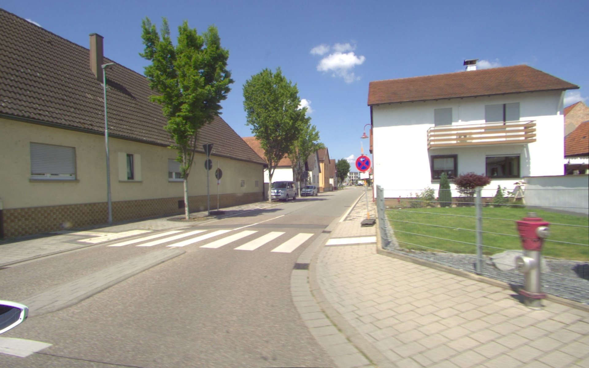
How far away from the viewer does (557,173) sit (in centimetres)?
1651

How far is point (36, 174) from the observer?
1066cm

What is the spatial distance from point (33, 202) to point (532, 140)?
22.1 m

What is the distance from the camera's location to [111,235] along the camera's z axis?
10186 mm

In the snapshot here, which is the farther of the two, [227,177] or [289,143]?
[289,143]

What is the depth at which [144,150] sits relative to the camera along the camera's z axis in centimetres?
1538

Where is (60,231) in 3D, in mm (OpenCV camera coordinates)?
(-8532, 1450, 10976)

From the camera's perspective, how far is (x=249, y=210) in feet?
64.2

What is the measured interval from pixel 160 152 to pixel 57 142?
553cm

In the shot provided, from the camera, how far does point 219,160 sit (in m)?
22.8

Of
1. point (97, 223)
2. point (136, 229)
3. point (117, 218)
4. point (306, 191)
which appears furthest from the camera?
point (306, 191)

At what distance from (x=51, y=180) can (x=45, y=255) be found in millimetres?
4699

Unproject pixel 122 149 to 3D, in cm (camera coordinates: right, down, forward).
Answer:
(-805, -182, 1410)

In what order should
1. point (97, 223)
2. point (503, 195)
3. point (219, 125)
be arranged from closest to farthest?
point (97, 223), point (503, 195), point (219, 125)

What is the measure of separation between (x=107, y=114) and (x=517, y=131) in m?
19.9

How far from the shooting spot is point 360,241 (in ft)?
26.6

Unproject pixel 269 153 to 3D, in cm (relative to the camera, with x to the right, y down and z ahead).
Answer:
(-225, -305, 2633)

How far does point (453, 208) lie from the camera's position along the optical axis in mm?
14872

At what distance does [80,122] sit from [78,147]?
940 millimetres

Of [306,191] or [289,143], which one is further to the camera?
[306,191]

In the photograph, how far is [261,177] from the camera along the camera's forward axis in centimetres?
3129

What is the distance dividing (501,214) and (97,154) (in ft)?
54.9
